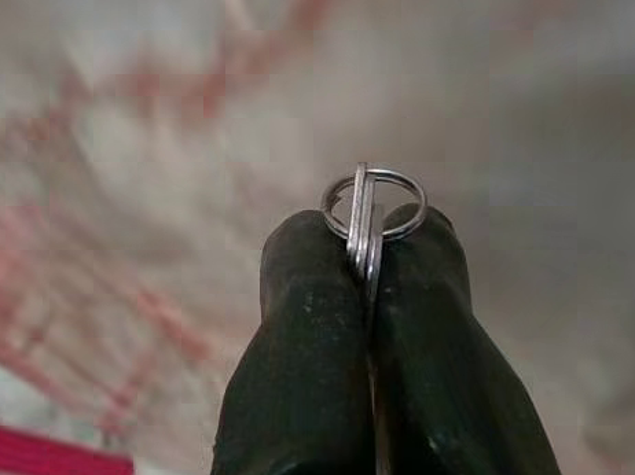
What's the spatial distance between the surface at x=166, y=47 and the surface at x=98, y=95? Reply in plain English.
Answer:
The surface at x=166, y=47 and the surface at x=98, y=95 are 1.3 inches apart.
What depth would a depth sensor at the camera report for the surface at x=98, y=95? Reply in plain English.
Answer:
The surface at x=98, y=95 lies at roughly 5.7 inches from the camera.
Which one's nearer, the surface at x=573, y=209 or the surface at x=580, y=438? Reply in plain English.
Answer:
Checking the surface at x=573, y=209 against the surface at x=580, y=438, the one with less depth is the surface at x=573, y=209.
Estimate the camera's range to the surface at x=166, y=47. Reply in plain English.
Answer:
Seen from the camera, the surface at x=166, y=47 lies at a depth of 4.9 inches.
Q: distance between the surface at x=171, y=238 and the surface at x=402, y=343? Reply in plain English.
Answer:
From the surface at x=171, y=238 to the surface at x=402, y=343 it is 5.7 inches.
